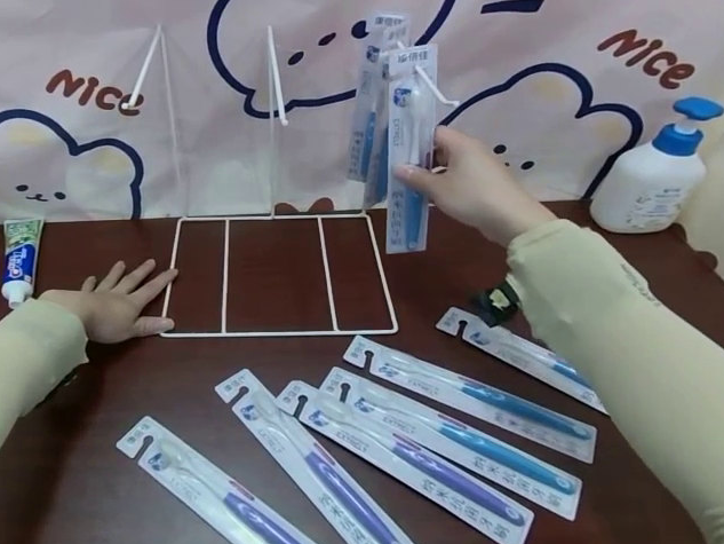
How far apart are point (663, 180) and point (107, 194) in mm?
660

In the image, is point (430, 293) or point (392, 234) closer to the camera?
point (392, 234)

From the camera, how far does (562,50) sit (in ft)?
2.15

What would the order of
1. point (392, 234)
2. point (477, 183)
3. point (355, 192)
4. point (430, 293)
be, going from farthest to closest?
1. point (355, 192)
2. point (430, 293)
3. point (392, 234)
4. point (477, 183)

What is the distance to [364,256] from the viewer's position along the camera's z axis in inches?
26.85

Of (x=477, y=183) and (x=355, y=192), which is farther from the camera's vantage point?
(x=355, y=192)

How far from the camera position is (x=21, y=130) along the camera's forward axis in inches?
20.71

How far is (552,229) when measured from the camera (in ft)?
1.39

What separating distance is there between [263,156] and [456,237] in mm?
268

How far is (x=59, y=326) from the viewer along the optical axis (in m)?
0.42

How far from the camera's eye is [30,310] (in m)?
0.42

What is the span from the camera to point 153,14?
489 mm

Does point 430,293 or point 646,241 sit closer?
point 430,293

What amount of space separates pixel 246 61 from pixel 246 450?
0.43 metres

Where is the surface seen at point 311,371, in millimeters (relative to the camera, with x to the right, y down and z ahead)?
(-51, 110, 559)

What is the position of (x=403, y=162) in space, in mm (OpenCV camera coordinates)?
(38, -112, 516)

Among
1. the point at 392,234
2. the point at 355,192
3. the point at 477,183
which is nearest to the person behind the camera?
the point at 477,183

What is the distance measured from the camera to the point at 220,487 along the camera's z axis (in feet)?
1.51

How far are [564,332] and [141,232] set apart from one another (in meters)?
0.51

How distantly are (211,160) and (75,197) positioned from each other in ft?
0.60

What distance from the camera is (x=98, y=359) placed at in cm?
53.4

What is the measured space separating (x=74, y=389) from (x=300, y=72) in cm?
45.3

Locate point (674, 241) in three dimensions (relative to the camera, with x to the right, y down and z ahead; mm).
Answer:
(374, -46, 771)
